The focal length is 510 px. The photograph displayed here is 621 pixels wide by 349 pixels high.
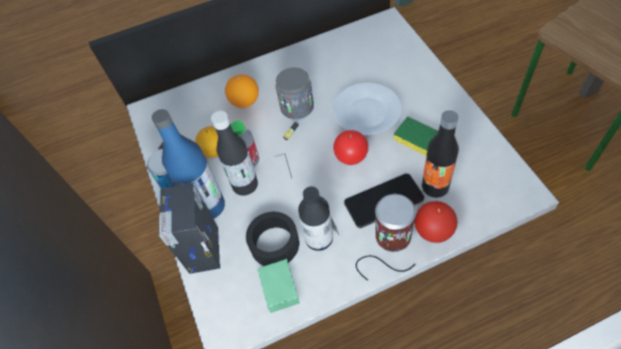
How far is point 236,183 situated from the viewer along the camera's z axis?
1.074 metres

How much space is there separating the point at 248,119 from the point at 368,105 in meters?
0.293

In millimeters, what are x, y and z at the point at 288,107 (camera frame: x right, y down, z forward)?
(-51, -155, 1184)

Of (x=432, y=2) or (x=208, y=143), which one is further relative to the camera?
(x=432, y=2)

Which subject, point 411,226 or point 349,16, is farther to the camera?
point 349,16

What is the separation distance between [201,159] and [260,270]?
0.238m

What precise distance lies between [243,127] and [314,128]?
20.3cm

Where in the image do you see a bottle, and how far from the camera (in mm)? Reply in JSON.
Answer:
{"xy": [234, 156], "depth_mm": 1000}

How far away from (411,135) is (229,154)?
0.412 metres

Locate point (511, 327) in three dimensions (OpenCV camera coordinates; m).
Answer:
(0.691, 0.527, 1.712)

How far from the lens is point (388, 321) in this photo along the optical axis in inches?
69.54

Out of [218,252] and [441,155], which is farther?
[218,252]

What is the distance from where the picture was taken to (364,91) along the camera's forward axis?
123.7cm

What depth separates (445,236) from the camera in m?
0.961

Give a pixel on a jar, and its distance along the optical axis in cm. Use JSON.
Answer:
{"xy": [294, 93], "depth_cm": 114.6}

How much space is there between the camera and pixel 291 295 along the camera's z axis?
941 millimetres

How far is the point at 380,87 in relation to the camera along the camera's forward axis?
1.230 m

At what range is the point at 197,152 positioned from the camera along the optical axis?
3.097ft

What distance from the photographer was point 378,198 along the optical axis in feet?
3.513

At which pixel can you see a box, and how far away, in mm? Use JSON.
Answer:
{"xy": [278, 286], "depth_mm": 954}
